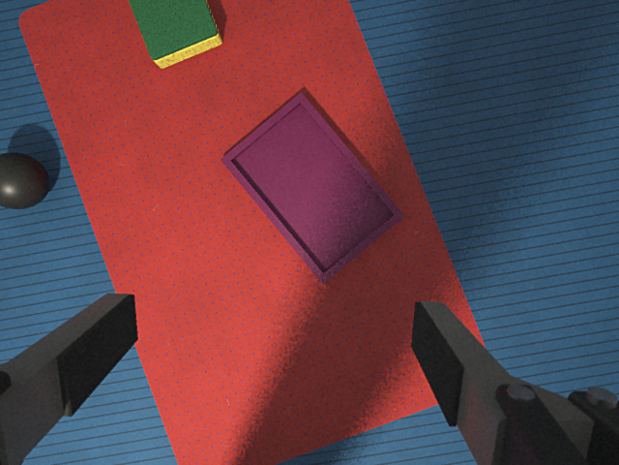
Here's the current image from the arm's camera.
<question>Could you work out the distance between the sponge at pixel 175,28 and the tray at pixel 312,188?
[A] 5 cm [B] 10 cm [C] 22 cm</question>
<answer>[C]</answer>
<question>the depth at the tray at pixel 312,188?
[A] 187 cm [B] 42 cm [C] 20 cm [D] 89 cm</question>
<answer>[B]</answer>
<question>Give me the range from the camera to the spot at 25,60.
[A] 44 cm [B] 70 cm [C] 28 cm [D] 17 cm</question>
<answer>[A]</answer>
